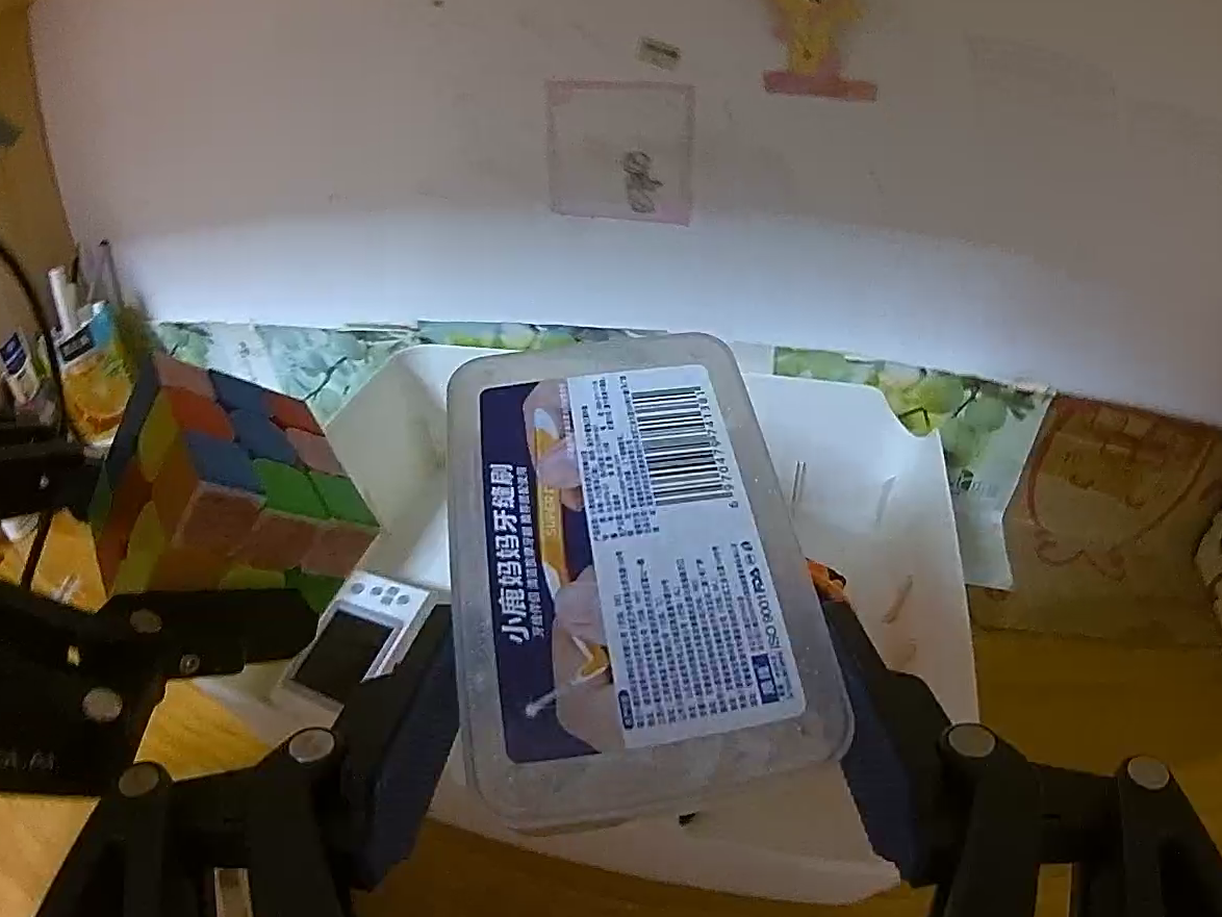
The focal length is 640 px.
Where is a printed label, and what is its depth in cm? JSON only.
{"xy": [636, 603], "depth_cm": 9.9}
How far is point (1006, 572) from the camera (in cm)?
31.7
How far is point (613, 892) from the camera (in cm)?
20.5
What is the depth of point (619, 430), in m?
0.119
